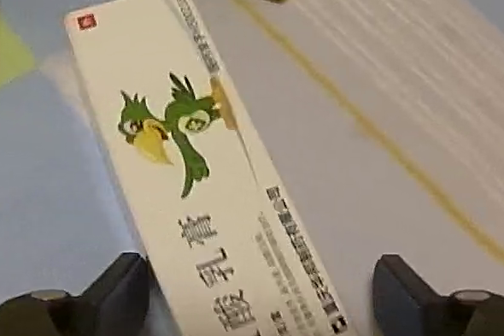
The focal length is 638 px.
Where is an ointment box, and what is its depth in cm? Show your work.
Location: (208, 200)
Edge pixels: (140, 235), (279, 178)
Size in the image = sqrt((279 - 140)**2 + (235 - 178)**2) = 150 px
Real size ~ 3.6 cm
Distance from the camera = focal length * real size / size in the image = 638 * 3.6 / 150 = 15.3 cm
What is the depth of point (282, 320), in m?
0.14
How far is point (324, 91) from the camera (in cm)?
20.9
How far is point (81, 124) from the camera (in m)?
0.19
